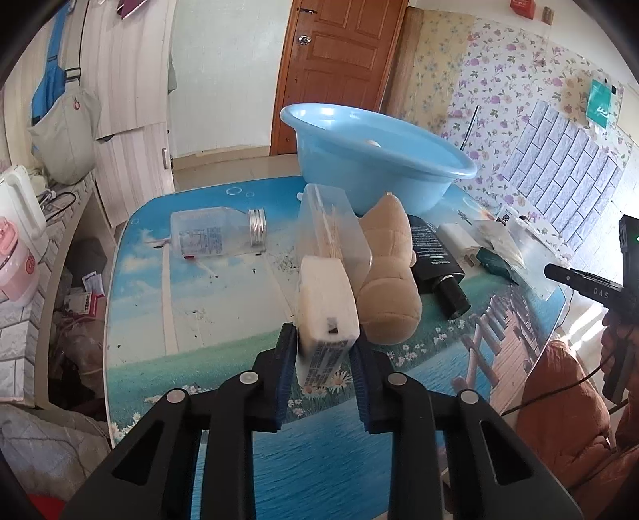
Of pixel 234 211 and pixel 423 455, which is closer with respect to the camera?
pixel 423 455

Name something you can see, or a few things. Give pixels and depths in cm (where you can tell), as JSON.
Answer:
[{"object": "blue basin", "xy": [380, 160], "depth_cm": 18.7}, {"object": "black tube", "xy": [437, 264], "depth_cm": 19.7}, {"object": "white packet", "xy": [326, 308], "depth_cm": 10.4}, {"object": "white plug", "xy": [459, 240], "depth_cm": 23.1}, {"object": "clear bottle", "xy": [216, 236]}, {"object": "tan plush toy", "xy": [389, 280], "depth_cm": 14.6}]

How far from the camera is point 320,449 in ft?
0.356

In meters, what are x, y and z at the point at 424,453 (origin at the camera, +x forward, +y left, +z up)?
(0.045, -0.026, -0.047)

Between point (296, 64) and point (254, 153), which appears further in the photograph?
point (254, 153)

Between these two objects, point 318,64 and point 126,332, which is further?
point 318,64

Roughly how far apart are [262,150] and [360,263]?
1680 millimetres

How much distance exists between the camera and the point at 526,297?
0.754 feet

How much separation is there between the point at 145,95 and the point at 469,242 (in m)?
0.910

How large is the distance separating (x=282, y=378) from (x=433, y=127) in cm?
187.5

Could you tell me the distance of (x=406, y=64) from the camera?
128.9 centimetres

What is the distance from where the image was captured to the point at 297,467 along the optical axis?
0.326ft

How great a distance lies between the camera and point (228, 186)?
0.280 m

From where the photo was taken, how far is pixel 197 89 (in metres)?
1.016

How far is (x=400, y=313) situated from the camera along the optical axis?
0.135 meters

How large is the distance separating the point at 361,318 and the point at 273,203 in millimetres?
179

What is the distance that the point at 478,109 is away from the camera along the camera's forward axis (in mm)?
1052

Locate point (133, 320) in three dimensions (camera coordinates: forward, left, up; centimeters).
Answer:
(13.9, 13.8, -3.9)
